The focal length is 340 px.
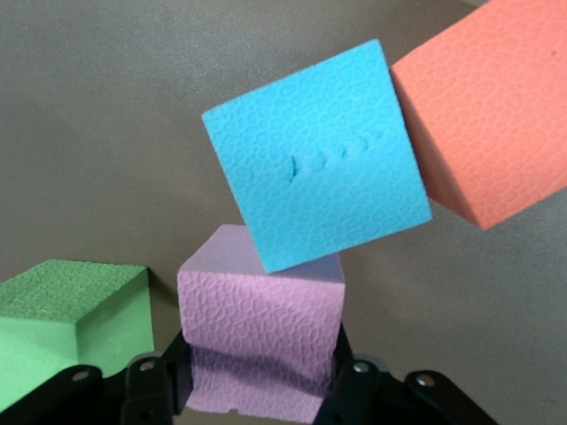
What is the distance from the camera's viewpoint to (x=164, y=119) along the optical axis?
17.4 centimetres

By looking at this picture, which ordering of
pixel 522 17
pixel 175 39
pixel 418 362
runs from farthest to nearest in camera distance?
pixel 418 362 → pixel 175 39 → pixel 522 17

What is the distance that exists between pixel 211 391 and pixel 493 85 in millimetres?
146

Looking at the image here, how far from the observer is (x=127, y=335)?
0.177 m

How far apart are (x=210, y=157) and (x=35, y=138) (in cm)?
9.8

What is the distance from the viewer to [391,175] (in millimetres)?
109

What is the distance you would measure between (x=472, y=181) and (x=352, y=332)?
11.5 cm

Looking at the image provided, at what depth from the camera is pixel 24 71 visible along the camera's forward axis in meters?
0.176

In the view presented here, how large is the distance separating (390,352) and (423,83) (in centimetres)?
14.7

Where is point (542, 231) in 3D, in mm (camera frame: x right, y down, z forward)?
(126, 7, 167)

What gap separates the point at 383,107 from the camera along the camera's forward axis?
10.5 centimetres

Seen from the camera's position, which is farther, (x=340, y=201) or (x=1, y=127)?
(x=1, y=127)

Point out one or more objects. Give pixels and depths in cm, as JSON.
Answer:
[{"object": "green cube", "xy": [62, 309], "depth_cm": 14.9}, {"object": "pale pink cube", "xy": [262, 328], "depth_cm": 12.7}, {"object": "light blue cube", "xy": [314, 155], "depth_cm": 11.0}]

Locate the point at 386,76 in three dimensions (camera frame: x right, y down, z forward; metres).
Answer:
(0.030, -0.042, 0.103)

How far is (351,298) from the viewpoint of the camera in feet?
0.609

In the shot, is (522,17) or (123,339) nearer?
(522,17)

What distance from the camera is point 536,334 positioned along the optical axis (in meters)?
0.179

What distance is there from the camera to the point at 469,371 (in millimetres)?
188
